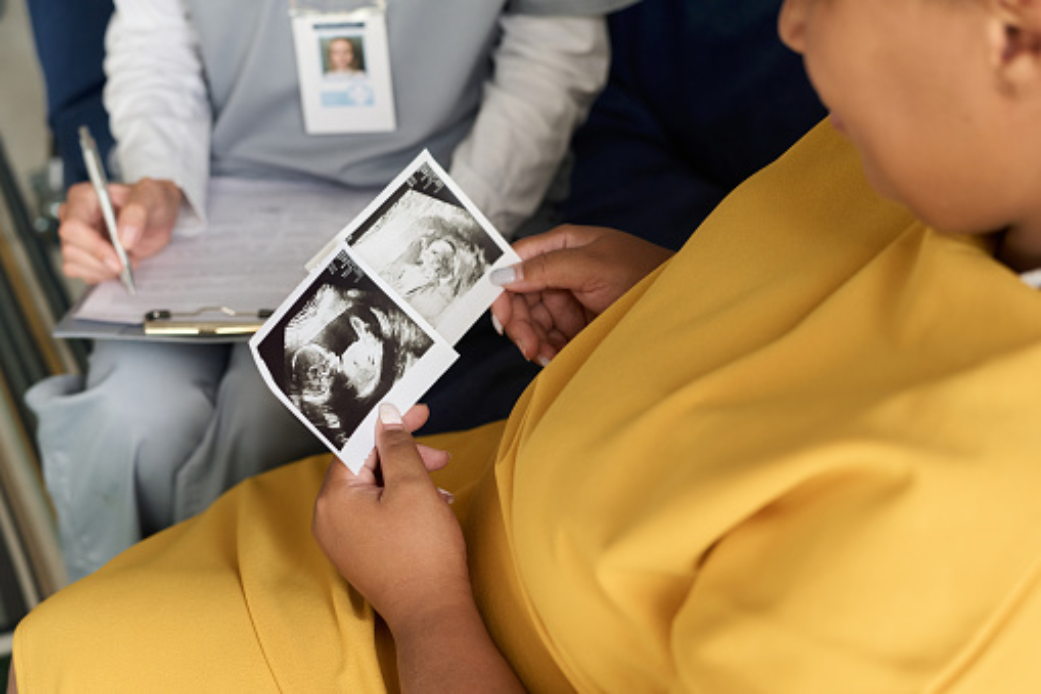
**Question:** The id badge located at (344, 72) width in centimetres? Number only.
**Answer:** 7.2

**Question:** What would you say the width of the black and white scan photo located at (340, 351) is in centimetres? Number only.
**Answer:** 10.1

**Question:** The id badge located at (344, 72) or the black and white scan photo located at (340, 351), which one's closer?
**Answer:** black and white scan photo

